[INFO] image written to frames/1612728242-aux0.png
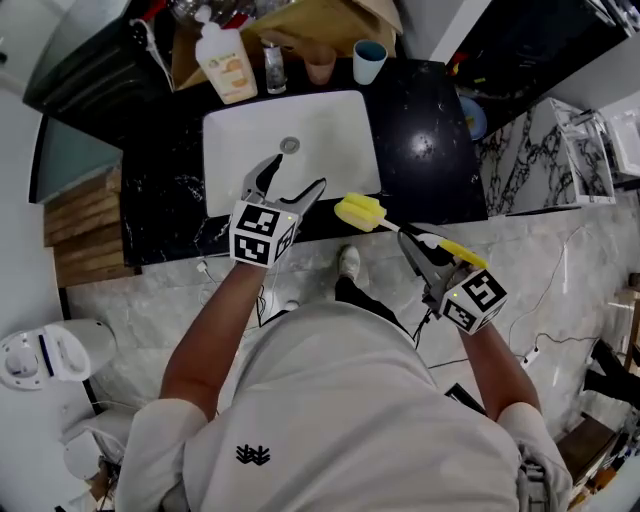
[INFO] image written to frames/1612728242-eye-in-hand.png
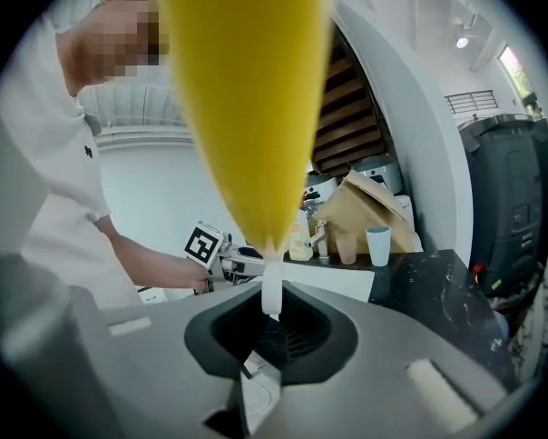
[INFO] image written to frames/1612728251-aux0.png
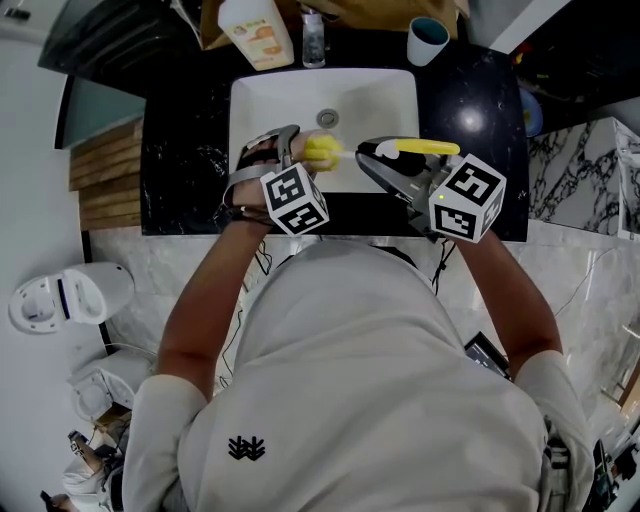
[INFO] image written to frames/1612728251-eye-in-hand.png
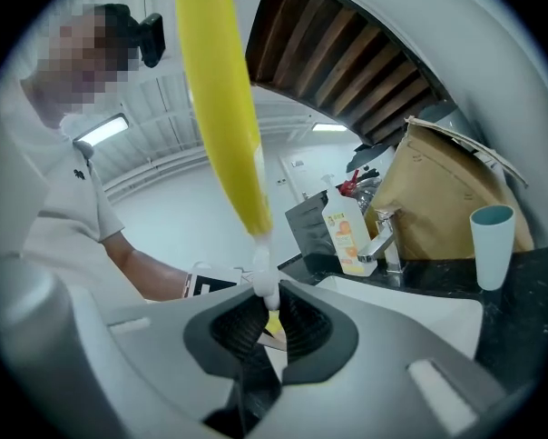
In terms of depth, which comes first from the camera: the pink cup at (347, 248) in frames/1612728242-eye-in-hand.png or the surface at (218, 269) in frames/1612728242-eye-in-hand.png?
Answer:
It's the surface at (218, 269) in frames/1612728242-eye-in-hand.png.
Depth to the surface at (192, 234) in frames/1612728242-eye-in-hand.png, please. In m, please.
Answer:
Somewhere near 0.238 m.
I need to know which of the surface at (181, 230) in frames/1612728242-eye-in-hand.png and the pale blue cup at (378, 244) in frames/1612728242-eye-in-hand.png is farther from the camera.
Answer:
The surface at (181, 230) in frames/1612728242-eye-in-hand.png, by depth.
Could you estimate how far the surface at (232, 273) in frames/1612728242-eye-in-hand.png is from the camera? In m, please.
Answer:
About 0.265 m.
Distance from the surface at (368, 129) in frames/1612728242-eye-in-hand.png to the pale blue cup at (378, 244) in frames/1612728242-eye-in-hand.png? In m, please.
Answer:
approx 2.108 m
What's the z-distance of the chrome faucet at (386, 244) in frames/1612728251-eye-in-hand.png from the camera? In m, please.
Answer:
Close to 0.244 m.
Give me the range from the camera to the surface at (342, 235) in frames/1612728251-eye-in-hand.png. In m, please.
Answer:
The surface at (342, 235) in frames/1612728251-eye-in-hand.png sits about 0.358 m away.
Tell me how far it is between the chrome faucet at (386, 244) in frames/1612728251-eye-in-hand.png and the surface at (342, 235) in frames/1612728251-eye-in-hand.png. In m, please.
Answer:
roughly 0.125 m
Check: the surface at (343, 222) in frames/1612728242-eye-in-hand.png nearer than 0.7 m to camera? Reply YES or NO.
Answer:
YES
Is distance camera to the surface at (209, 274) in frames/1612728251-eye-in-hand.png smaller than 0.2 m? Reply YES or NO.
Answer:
YES
